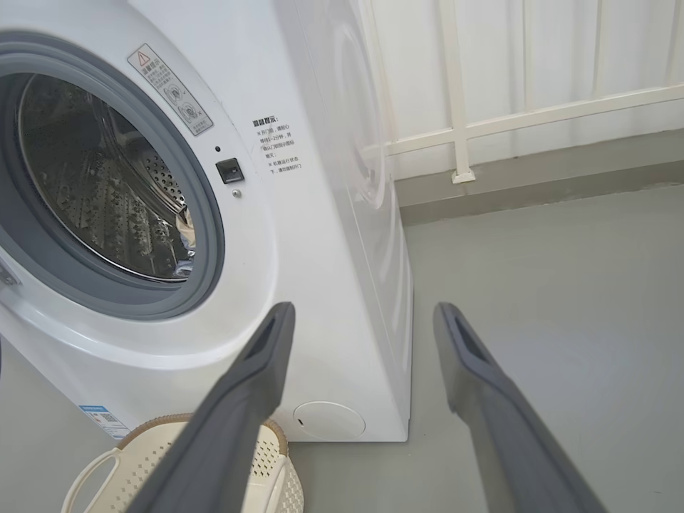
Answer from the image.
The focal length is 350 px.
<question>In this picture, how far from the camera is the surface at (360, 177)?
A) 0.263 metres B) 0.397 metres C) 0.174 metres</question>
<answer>B</answer>
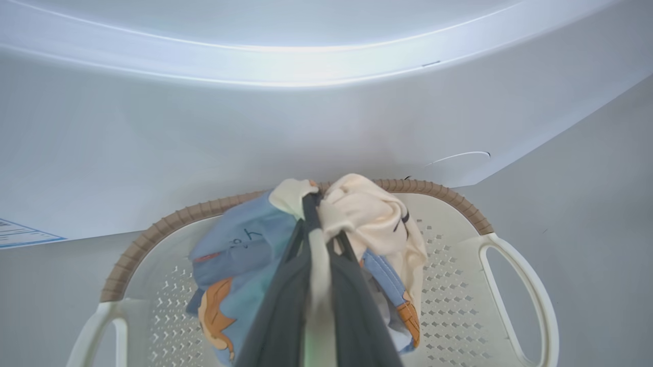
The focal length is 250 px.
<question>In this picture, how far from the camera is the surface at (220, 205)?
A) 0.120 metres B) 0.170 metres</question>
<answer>B</answer>
